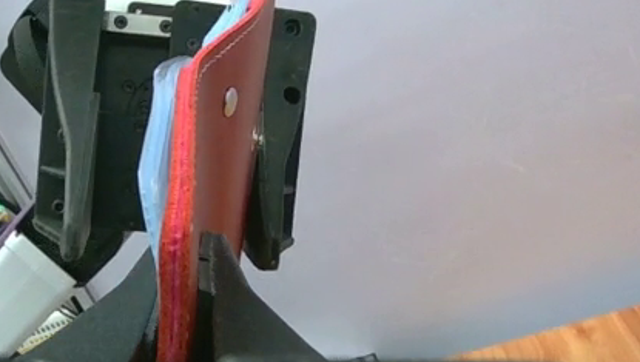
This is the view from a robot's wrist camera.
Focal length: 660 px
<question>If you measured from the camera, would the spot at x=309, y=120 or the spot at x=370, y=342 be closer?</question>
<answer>spot at x=309, y=120</answer>
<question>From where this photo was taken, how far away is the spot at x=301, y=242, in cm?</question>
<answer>76.4</answer>
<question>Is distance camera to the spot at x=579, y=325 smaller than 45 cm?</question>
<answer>no</answer>
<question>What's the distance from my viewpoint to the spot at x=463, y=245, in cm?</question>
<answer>76.1</answer>
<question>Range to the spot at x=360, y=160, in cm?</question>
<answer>72.4</answer>
